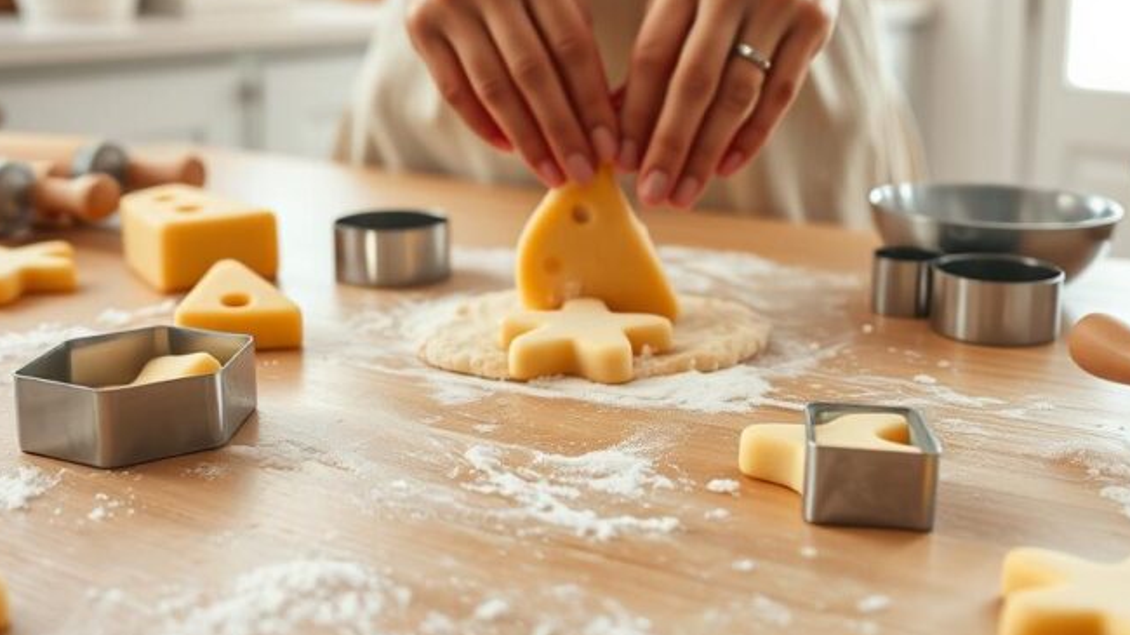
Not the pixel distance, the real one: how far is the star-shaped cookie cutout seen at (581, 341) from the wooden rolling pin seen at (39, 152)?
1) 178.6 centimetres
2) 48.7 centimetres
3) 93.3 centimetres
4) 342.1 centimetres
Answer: 2)
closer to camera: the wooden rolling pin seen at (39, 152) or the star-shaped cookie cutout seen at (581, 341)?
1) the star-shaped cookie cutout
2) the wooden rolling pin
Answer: 1)
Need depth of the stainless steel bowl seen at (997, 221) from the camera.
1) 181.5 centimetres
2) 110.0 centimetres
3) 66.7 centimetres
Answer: 2)
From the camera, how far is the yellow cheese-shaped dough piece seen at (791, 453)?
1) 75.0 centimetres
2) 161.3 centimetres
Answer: 1)
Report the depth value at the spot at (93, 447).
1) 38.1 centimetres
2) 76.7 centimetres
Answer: 2)
